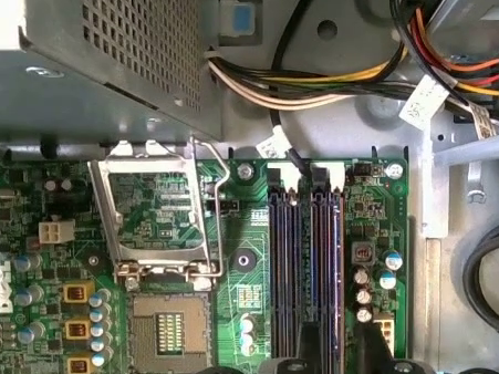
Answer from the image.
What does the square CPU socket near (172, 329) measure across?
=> 1.5 inches
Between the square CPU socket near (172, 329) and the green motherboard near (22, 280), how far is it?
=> 3.1 inches
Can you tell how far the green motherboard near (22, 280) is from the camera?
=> 8.6 inches
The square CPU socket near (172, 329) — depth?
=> 8.6 inches
